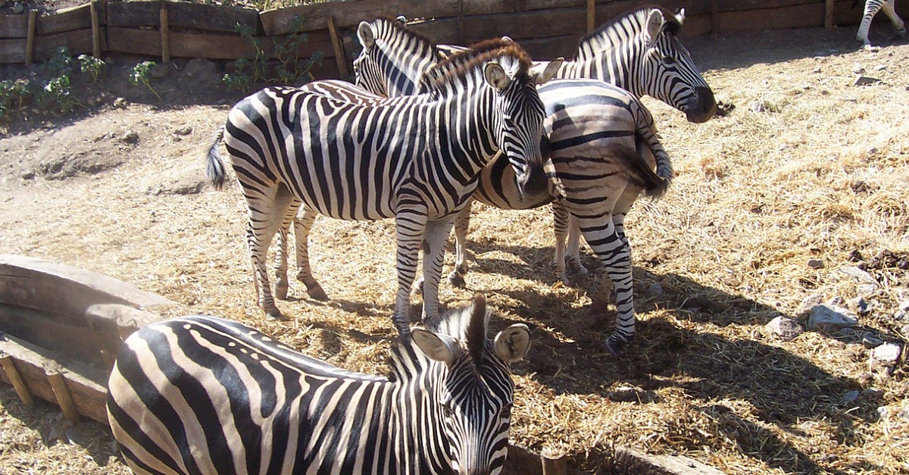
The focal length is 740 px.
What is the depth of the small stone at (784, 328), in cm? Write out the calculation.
Edge pixels: (771, 319), (797, 336)
Physical size: about 23.0 cm
Size in pixels = sqrt((797 - 771)^2 + (336 - 319)^2) = 31 px
Depth = focal length * physical size / size in pixels = 740 * 23.0 / 31 = 549.0 cm
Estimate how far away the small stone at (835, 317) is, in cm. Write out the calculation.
Edge pixels: (808, 315), (857, 322)
Physical size: about 36.8 cm
Size in pixels = sqrt((857 - 808)^2 + (322 - 315)^2) = 49 px
Depth = focal length * physical size / size in pixels = 740 * 36.8 / 49 = 555.8 cm
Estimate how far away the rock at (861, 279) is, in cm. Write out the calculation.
Edge pixels: (846, 266), (873, 294)
Physical size: about 30.2 cm
Size in pixels = sqrt((873 - 846)^2 + (294 - 266)^2) = 39 px
Depth = focal length * physical size / size in pixels = 740 * 30.2 / 39 = 573.0 cm
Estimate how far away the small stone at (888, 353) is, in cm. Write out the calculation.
Edge pixels: (871, 352), (901, 352)
Physical size: about 20.9 cm
Size in pixels = 901 - 871 = 30 px
Depth = focal length * physical size / size in pixels = 740 * 20.9 / 30 = 515.5 cm
